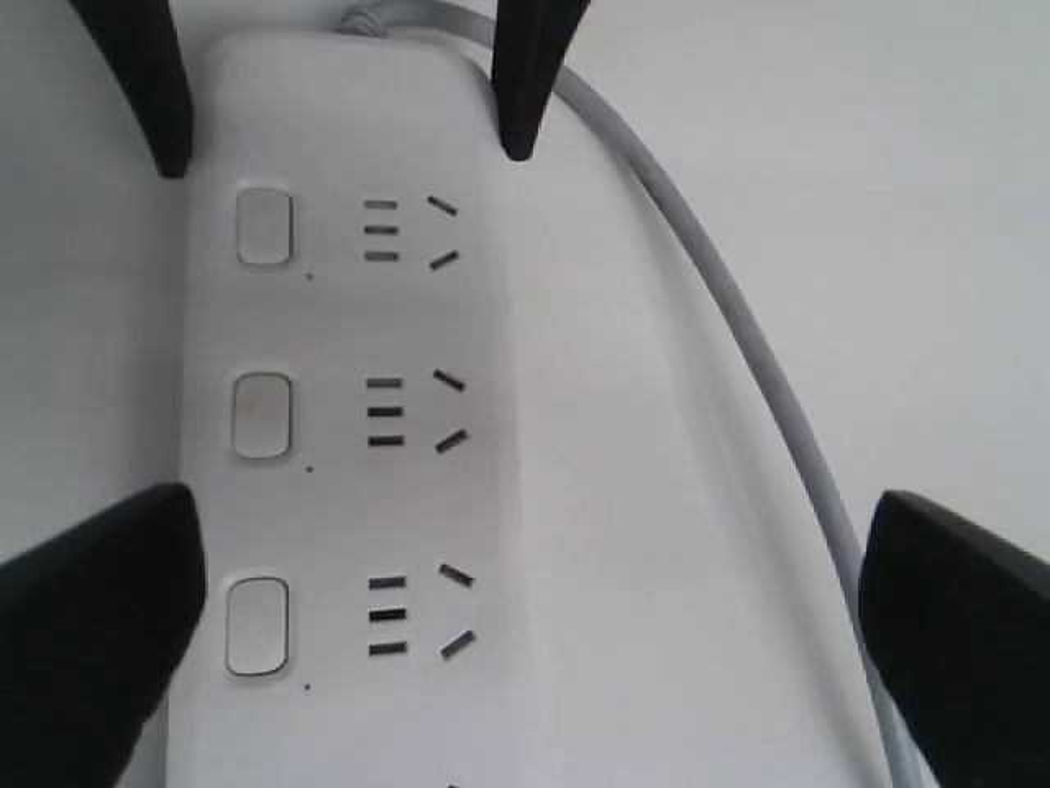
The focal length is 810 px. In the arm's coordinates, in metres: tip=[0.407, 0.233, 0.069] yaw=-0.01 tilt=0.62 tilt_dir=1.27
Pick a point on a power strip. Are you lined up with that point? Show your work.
Power strip: at (335, 493)
Spot straight below the gripper: (475, 576)
Gap right in the picture ≈ -0.030 m
Gap up in the picture ≈ 0.017 m
Picture right, in the arm's axes = (cos(yaw), sin(yaw)) = (cos(-0.01), sin(-0.01)) = (1.000, -0.010)
Picture up, in the arm's axes = (-sin(yaw), cos(yaw)) = (0.010, 1.000)
Move = gap right * picture right + gap up * picture up = -0.030 * (1.000, -0.010) + 0.017 * (0.010, 1.000) = (-0.030, 0.017) m
Goal = tip + move = (0.407, 0.233) + (-0.030, 0.017) = (0.377, 0.250) m
Length of the move = sqrt((-0.030)^2 + 0.017^2) = 0.034 m
Lined up (within 0.02 m)? 0.034 >= 0.02, so no
